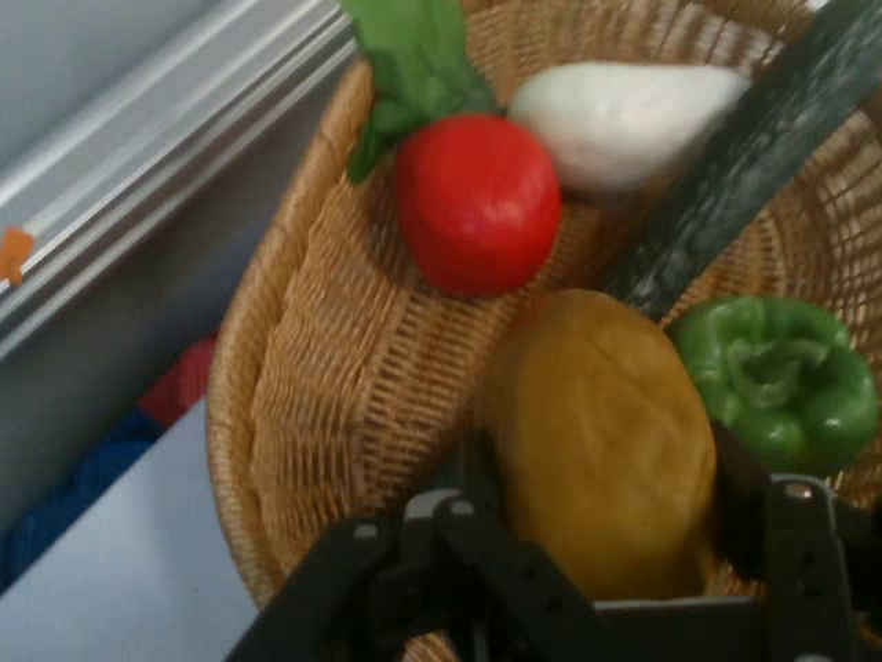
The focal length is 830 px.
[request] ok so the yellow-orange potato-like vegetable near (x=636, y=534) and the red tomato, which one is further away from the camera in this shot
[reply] the red tomato
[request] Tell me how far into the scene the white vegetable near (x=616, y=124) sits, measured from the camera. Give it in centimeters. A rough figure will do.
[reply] 36 centimeters
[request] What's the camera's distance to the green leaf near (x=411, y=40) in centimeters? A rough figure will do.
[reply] 36 centimeters
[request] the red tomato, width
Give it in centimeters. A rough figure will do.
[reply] 7 centimeters
